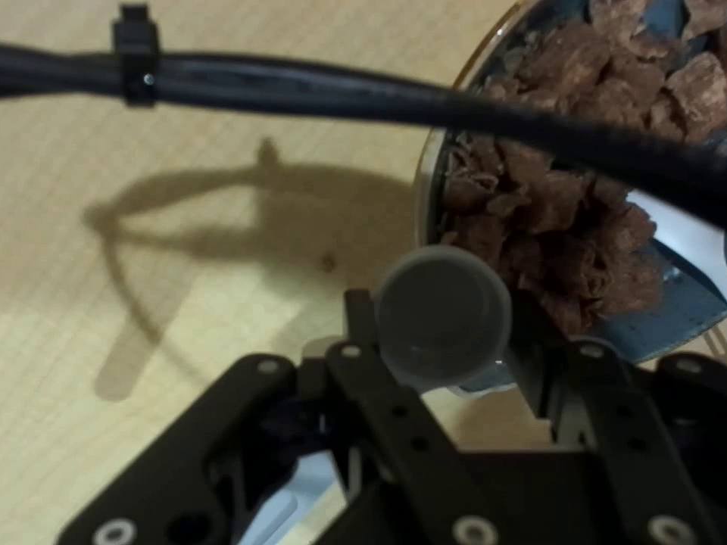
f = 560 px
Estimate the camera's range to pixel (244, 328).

24.8 cm

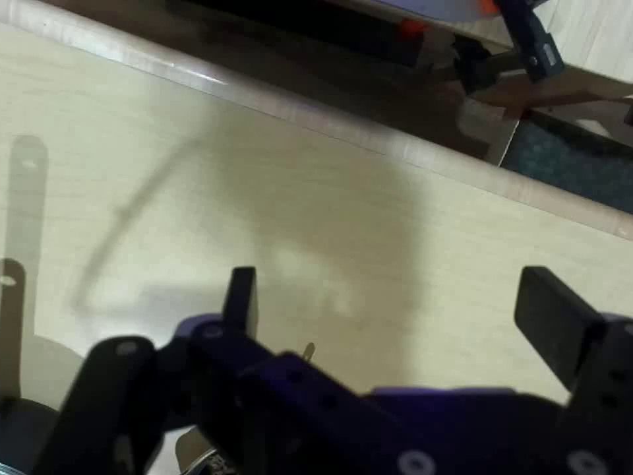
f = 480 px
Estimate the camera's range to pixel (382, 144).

46.7 cm

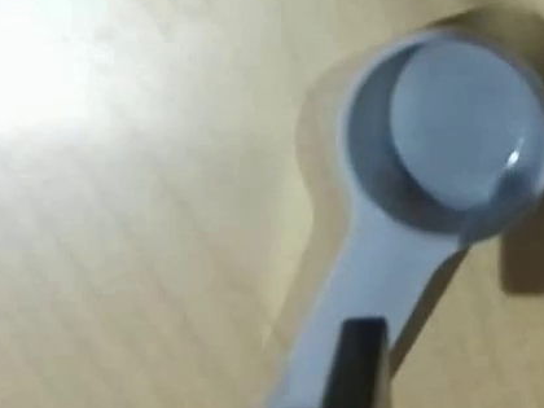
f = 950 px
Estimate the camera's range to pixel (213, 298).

21.7 cm

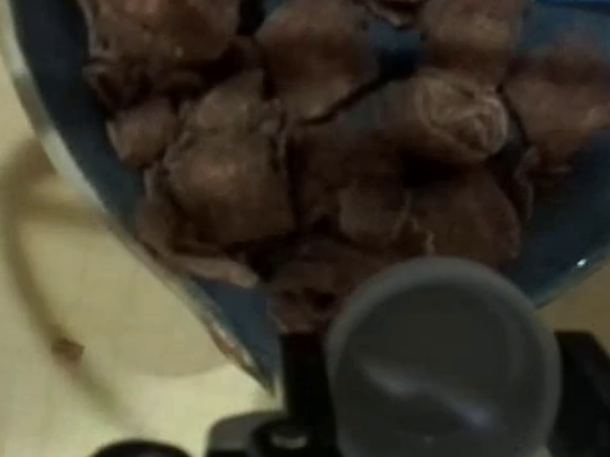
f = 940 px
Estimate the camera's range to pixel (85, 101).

19.7 cm

